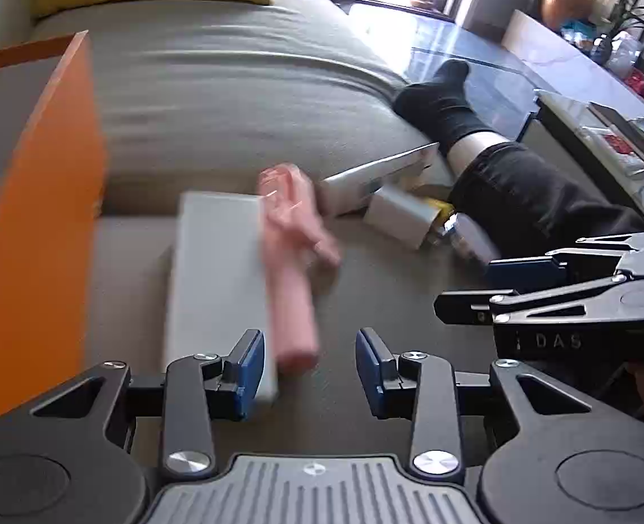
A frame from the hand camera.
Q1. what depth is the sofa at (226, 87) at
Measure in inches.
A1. 15.9 in

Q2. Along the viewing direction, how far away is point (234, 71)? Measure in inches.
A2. 16.9 in

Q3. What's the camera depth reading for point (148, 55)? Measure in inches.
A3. 16.5 in

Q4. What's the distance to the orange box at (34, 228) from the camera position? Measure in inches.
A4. 5.9 in

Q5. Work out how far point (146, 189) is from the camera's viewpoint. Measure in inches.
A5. 11.8 in

